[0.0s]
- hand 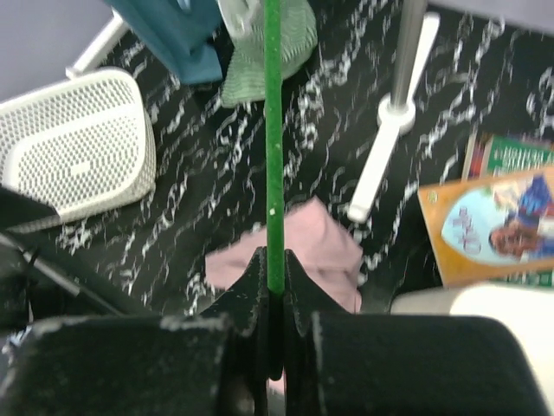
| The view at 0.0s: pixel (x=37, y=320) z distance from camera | 20.1 inches |
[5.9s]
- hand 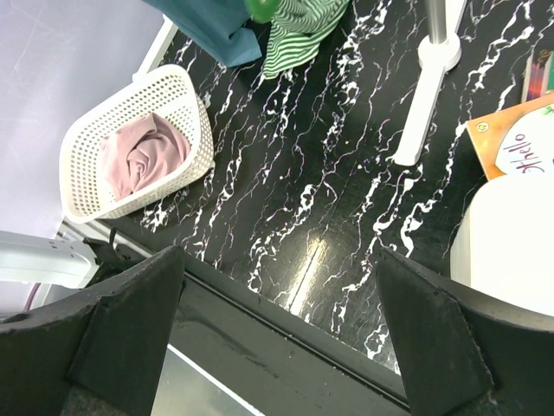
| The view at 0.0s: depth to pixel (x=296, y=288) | 3.8 inches |
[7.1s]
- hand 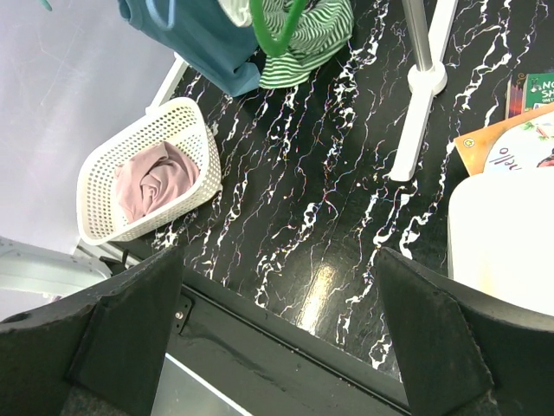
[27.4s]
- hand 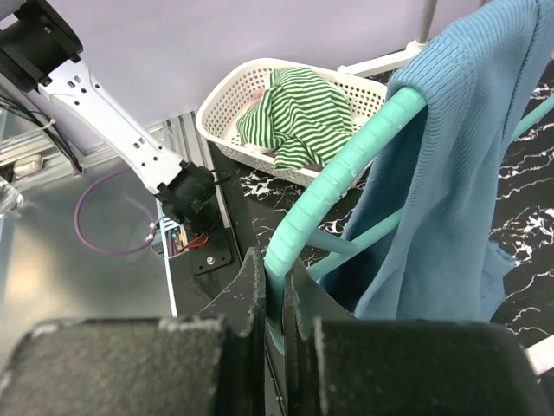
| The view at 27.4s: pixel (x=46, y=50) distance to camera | 15.6 inches |
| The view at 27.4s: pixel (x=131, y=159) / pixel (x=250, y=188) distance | 9.6 inches |
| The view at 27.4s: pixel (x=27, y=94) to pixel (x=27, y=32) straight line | 12.1 inches |
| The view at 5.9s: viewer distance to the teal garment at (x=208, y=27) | 23.4 inches |
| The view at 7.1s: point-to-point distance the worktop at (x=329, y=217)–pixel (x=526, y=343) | 20.7 inches |
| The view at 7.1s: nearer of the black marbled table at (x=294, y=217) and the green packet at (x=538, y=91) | the green packet |
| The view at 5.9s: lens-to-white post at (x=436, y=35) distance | 18.4 inches |
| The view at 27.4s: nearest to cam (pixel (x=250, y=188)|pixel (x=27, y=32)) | pixel (x=27, y=32) |
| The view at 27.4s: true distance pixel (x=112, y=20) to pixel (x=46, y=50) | 9.7 inches |
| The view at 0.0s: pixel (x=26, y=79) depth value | 26.2 inches |
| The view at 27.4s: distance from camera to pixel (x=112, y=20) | 23.3 inches |
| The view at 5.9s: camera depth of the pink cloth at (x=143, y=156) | 24.9 inches |
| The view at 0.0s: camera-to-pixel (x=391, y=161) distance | 21.2 inches |
